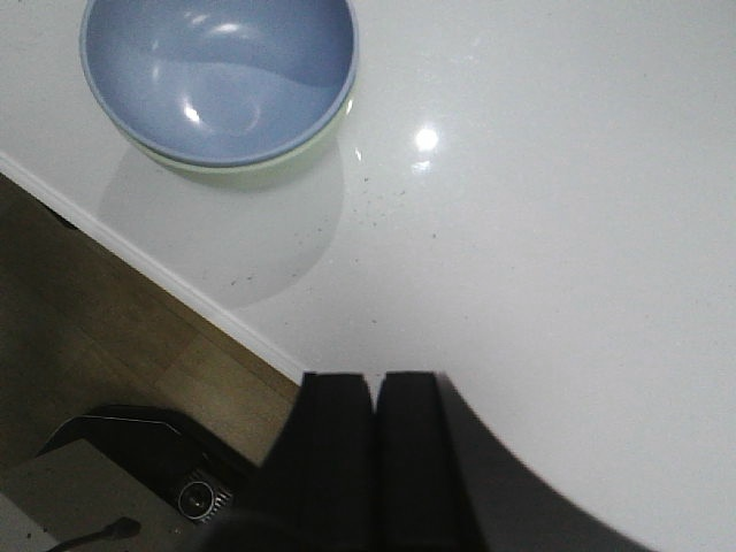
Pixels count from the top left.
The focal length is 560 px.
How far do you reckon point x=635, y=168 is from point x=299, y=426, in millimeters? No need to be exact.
Approximately 317 mm.

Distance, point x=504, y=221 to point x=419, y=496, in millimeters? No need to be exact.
Approximately 266 mm.

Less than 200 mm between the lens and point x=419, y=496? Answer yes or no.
Yes.

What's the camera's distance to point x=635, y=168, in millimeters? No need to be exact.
Approximately 343 mm.

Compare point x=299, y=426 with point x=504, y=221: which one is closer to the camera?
Point x=299, y=426.

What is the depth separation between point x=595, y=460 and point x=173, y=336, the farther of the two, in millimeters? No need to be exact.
Approximately 862 mm.

